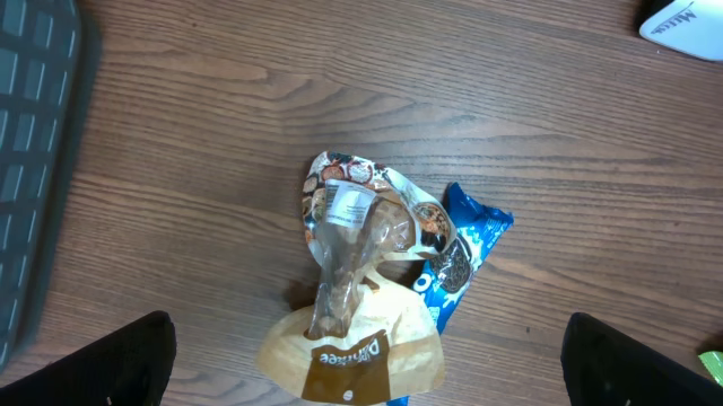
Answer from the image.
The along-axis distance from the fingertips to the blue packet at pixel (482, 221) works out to 19.2 centimeters.
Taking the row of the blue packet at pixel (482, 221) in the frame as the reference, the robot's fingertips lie below it.
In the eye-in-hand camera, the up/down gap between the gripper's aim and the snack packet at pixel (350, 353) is 16.2 centimeters down.
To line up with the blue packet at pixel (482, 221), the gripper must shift right.
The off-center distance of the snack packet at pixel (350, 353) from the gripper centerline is 0.9 centimeters to the left.
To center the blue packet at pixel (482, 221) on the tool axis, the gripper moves 9.8 centimeters to the right and 7.2 centimeters down.
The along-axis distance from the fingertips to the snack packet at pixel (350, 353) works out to 13.8 centimeters.
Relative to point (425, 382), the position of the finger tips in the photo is higher.
